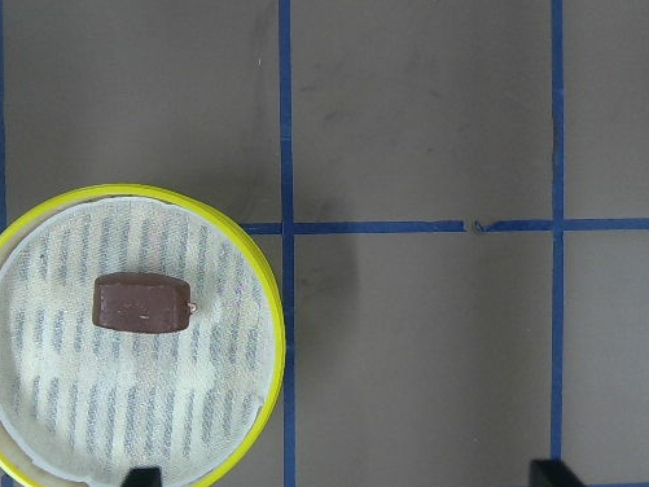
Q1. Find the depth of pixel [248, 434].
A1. around 15.7 inches

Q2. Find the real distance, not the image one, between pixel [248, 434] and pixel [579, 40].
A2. around 17.0 inches

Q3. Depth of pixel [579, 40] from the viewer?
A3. around 21.0 inches

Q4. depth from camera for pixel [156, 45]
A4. around 19.9 inches

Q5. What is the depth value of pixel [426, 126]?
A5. around 20.6 inches

